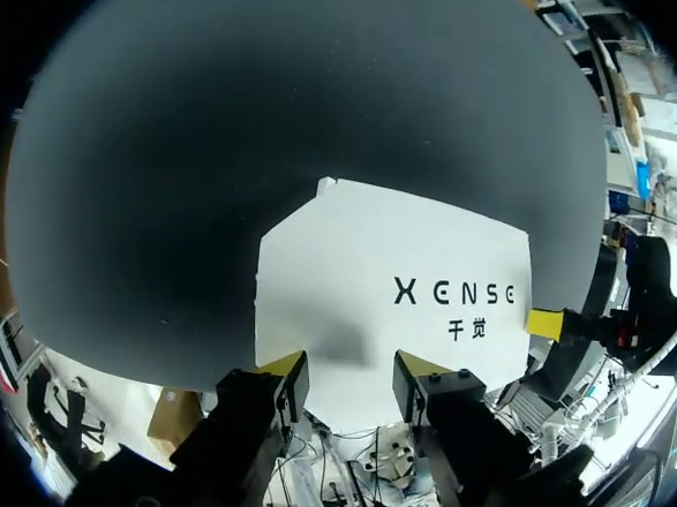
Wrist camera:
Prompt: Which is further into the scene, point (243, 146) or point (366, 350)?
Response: point (243, 146)

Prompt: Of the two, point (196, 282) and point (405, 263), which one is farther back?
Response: point (196, 282)

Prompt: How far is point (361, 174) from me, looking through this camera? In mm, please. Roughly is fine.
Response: 180

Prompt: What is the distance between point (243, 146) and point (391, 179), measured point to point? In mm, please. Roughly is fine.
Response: 116

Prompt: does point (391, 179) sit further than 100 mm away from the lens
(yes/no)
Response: yes

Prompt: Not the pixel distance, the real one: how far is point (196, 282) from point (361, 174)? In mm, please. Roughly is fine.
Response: 154

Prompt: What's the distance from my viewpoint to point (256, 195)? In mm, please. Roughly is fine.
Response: 165

